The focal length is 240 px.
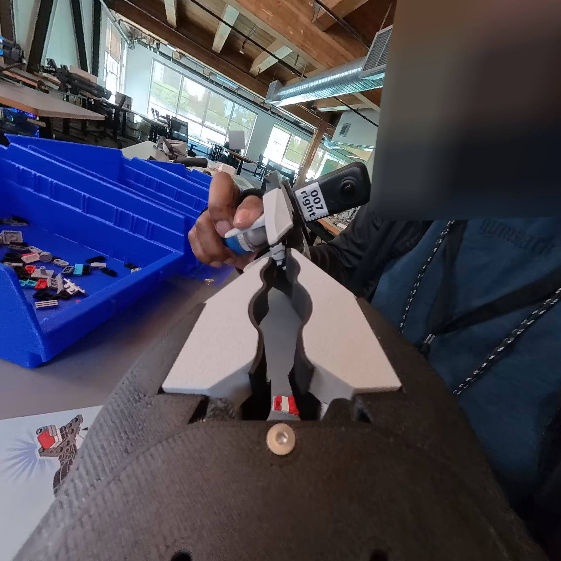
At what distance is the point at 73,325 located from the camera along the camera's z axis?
18.8 cm

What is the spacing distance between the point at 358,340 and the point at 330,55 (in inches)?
228.90

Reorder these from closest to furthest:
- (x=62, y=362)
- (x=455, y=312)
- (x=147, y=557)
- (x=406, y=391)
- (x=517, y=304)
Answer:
(x=147, y=557) < (x=406, y=391) < (x=62, y=362) < (x=517, y=304) < (x=455, y=312)

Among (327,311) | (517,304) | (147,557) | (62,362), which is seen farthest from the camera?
(517,304)

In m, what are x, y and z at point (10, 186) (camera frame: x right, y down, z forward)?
(-0.377, -0.131, 0.329)

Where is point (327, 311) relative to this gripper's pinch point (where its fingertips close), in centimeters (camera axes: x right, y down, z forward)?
(1.8, 2.8, -6.3)

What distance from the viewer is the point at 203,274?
0.410 meters

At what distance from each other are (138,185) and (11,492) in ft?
1.753

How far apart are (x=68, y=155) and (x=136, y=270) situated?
259mm

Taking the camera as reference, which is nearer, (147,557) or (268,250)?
(147,557)

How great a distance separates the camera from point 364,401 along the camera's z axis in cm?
6.1

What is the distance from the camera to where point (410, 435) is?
5.4 centimetres

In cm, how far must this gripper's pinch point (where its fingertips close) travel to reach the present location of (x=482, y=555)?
13.4

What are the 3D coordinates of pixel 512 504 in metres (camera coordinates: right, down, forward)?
(0.238, 0.229, 0.241)

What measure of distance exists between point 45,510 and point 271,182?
0.827 ft

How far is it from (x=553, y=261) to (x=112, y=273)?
488 millimetres

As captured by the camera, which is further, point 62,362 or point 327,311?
point 62,362

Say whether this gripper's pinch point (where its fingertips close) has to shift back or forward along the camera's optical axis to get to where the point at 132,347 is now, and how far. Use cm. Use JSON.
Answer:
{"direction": "forward", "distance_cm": 8.7}

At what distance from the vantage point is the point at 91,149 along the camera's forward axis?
1.435 ft

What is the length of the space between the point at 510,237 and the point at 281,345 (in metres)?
0.288

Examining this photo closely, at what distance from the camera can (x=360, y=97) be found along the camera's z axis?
4.719 metres

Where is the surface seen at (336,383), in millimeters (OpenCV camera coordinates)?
(16, 29, 66)

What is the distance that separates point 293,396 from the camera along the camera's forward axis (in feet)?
0.844

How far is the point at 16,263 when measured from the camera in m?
0.266

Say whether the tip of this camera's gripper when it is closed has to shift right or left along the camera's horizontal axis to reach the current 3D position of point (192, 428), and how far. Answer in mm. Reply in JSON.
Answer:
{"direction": "left", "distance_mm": 20}

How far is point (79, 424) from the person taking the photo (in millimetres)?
169
